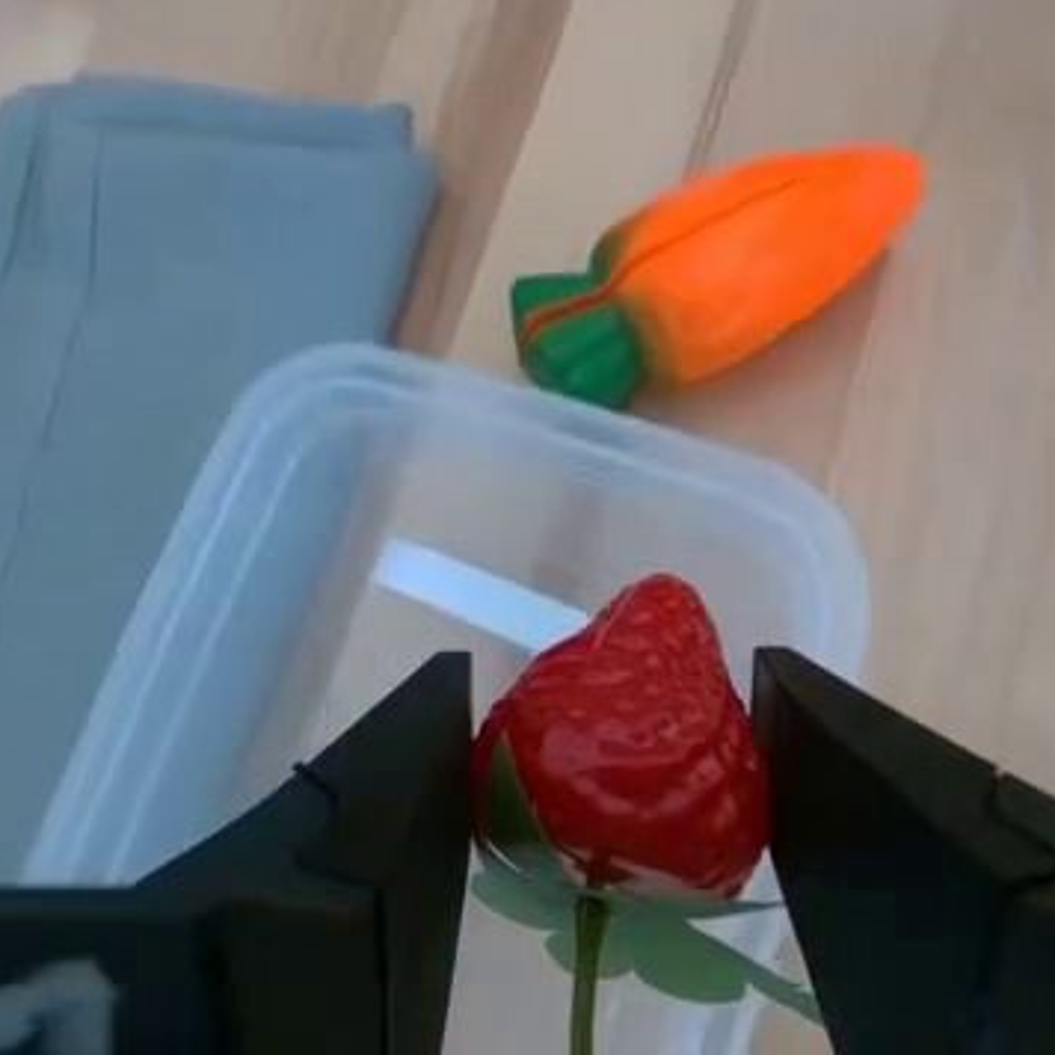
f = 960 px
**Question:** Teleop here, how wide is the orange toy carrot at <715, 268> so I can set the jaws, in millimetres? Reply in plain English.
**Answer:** The physical width of the orange toy carrot at <715, 268> comes out to 34 millimetres.

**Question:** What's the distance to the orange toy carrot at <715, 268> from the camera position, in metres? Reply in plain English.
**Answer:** The estimated depth of the orange toy carrot at <715, 268> from the camera is 0.183 metres.

